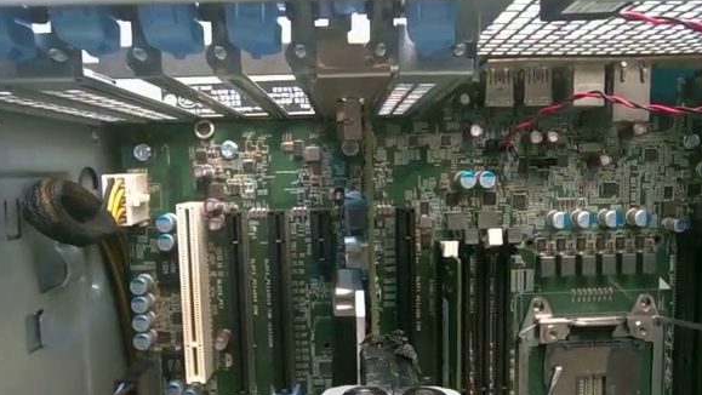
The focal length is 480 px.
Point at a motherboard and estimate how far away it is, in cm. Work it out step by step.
Position in the image: (513, 256)
Edge pixels: (131, 243), (677, 262)
Apparent span = √((677 - 131)² + (262 - 243)²) = 546 px
True span ≈ 27.5 cm
Depth = focal length · true span / apparent span = 480 · 27.5 / 546 = 24.2 cm
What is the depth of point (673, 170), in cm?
23.8
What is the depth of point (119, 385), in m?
0.215
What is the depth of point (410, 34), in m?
0.115
